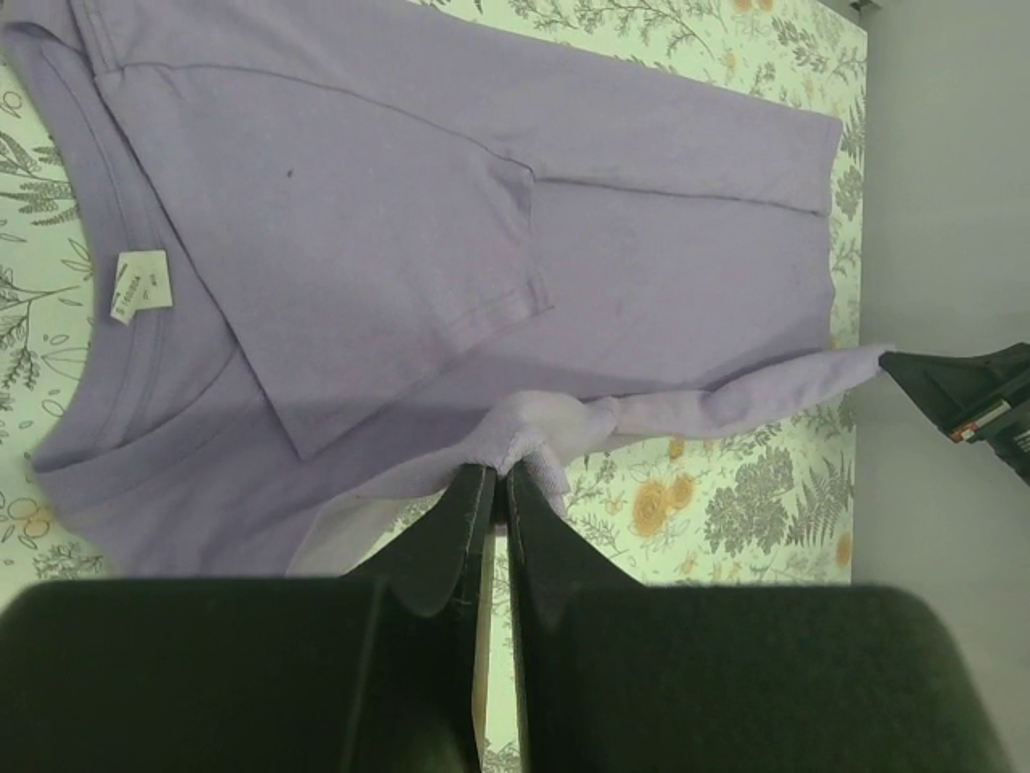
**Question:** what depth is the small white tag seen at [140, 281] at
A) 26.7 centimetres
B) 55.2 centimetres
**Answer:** A)

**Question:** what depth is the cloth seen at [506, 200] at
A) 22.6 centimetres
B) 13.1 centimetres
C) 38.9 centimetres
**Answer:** C)

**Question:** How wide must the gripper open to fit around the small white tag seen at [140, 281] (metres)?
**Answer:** 0.022 metres

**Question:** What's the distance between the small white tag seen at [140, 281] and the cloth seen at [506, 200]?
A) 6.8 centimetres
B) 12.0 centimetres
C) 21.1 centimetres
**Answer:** C)

